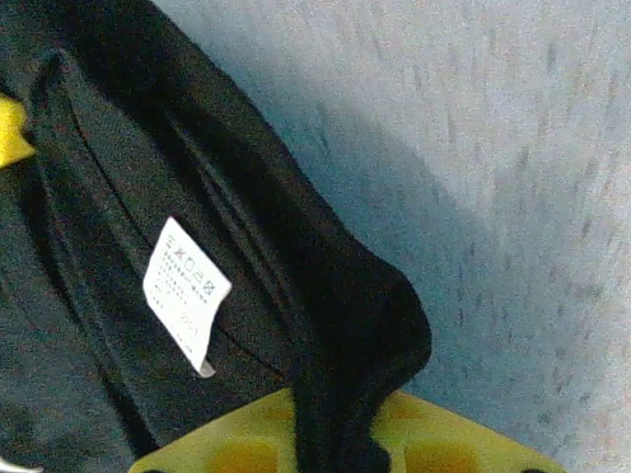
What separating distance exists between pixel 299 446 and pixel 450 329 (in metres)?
0.11

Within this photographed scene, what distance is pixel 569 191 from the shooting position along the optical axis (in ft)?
0.49

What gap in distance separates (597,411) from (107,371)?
6.05 inches

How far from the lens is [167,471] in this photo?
2.60 inches

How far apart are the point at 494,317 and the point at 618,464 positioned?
5.8 centimetres

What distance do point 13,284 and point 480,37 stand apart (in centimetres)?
17.1

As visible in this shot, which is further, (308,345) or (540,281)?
(540,281)

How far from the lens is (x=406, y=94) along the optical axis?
16.9 centimetres

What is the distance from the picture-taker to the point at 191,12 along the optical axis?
0.658 feet

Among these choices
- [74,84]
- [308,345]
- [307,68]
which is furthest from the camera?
[307,68]

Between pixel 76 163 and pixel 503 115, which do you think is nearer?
pixel 76 163

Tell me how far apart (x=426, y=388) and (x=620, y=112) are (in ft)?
0.35

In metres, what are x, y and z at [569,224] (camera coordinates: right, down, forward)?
(0.079, -0.004, 0.151)

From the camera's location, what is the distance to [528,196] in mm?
156

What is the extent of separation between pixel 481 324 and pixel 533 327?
0.054 ft

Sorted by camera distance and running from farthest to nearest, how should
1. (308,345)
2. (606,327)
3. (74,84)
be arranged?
(606,327)
(74,84)
(308,345)

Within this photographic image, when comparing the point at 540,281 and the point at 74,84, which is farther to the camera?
the point at 540,281

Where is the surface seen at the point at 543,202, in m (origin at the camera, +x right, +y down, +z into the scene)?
(0.072, -0.011, 0.154)

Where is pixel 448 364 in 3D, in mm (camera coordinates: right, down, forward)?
(46, 44, 170)

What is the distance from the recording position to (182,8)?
0.663 feet

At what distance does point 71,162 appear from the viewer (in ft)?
0.45

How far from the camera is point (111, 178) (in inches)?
4.93

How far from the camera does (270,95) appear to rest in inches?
7.44
